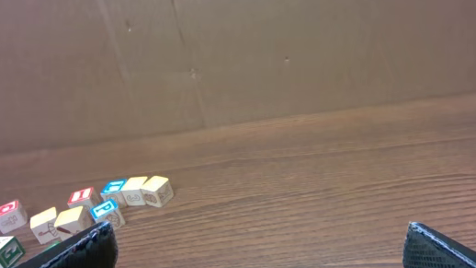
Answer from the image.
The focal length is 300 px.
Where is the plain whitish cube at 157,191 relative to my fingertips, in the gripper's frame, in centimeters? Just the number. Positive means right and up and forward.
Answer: -14.2, -17.8, 26.8
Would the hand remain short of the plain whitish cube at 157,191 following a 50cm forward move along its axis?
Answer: No.
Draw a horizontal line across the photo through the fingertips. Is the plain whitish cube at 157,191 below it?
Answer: No.
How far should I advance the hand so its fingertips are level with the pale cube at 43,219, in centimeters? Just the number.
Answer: 23.3
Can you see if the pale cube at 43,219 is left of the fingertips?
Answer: Yes.
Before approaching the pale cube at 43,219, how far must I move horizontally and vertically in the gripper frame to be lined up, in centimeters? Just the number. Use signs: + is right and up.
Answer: -28.6, -20.0
